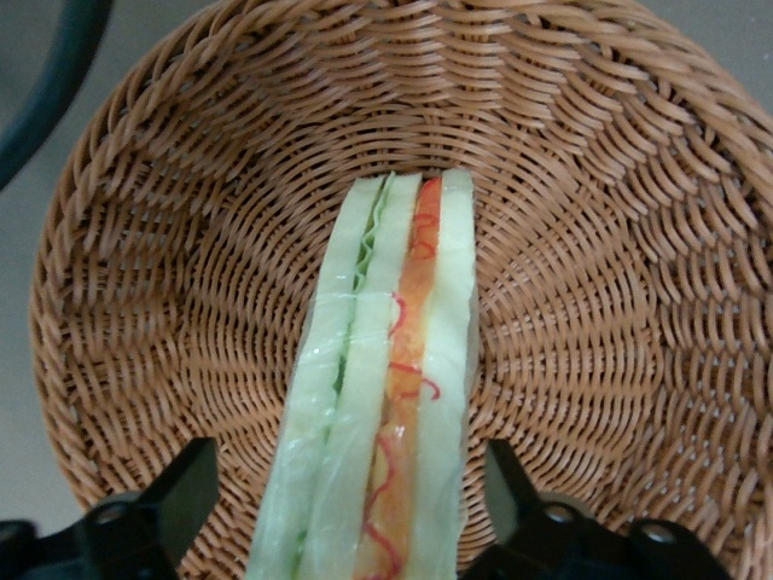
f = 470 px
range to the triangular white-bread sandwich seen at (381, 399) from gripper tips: 5 centimetres
